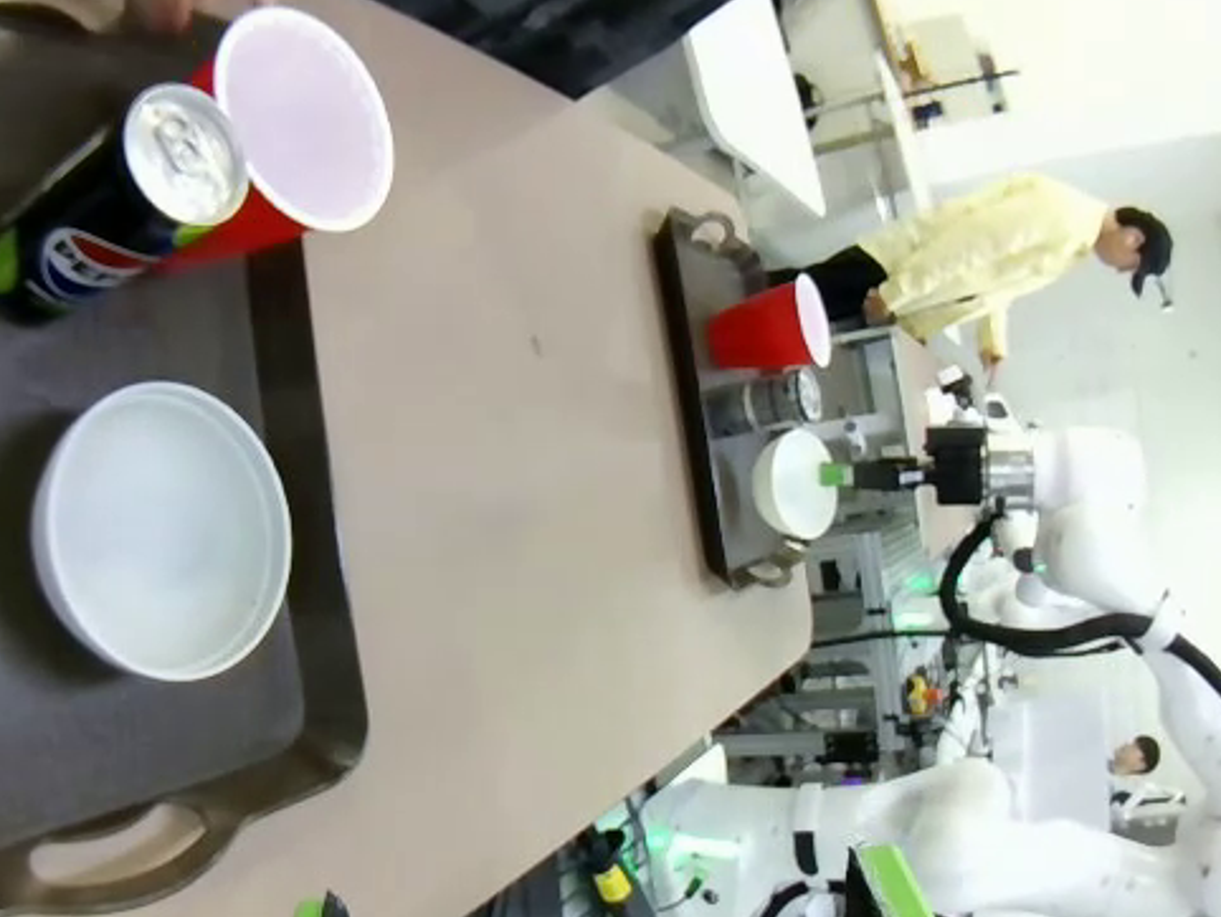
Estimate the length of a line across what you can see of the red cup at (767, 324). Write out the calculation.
Real size ≈ 8.4 cm
Edges: (766, 292), (770, 368)
Size in pixels = √((770 - 766)² + (368 - 292)²) = 76 px
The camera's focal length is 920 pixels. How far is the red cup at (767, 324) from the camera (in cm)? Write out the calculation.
Depth = focal length × real size / size in pixels = 920 × 8.4 / 76 = 101.7 cm
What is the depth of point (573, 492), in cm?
72.9
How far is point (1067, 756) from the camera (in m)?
2.12
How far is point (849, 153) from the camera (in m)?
3.89
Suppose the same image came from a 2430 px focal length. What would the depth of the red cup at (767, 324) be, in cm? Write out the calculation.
Depth = focal length × real size / size in pixels = 2430 × 8.4 / 76 = 268.6 cm
